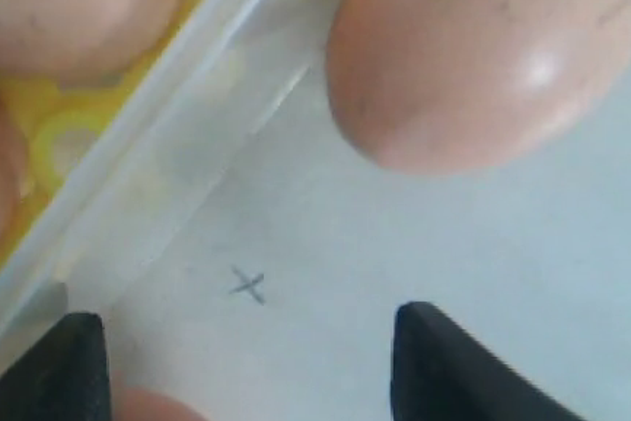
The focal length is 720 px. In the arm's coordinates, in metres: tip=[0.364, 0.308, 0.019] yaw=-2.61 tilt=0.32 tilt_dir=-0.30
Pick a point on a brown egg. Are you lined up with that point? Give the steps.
Brown egg: at (494, 15)
Where the gripper would land: (281, 292)
Offset right in the image: about 0.036 m
Offset up in the image: about 0.057 m
Image right, in the arm's axes = (cos(yaw), sin(yaw)) = (cos(-2.61), sin(-2.61)) = (-0.862, -0.507)
Image up, in the arm's axes = (-sin(yaw), cos(yaw)) = (0.507, -0.862)
Move = offset right * image right + offset up * image up = 0.036 * (-0.862, -0.507) + 0.057 * (0.507, -0.862) = (-0.002, -0.067) m
Target = tip + move = (0.364, 0.308) + (-0.002, -0.067) = (0.362, 0.241) m
Distance to move = sqrt((-0.002)^2 + (-0.067)^2) = 0.067 m
Lined up (within 0.02 m)? 0.067 >= 0.02, so no
